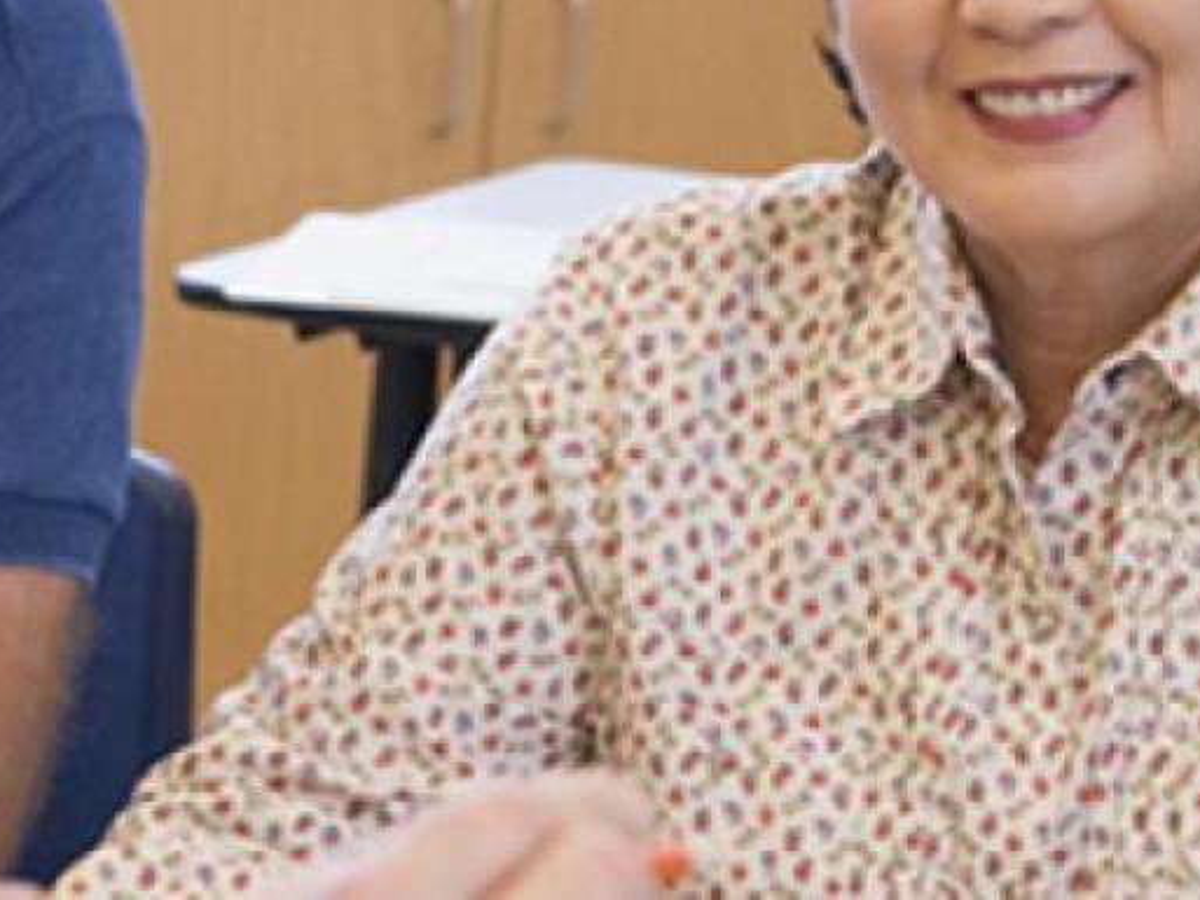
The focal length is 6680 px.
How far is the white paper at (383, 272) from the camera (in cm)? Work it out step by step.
Edges: (198, 264), (538, 288)
Real span ~ 22.8 cm
Span in pixels = sqrt((538 - 198)**2 + (288 - 264)**2) = 341 px
Depth = focal length * real span / span in pixels = 6680 * 22.8 / 341 = 446.6 cm
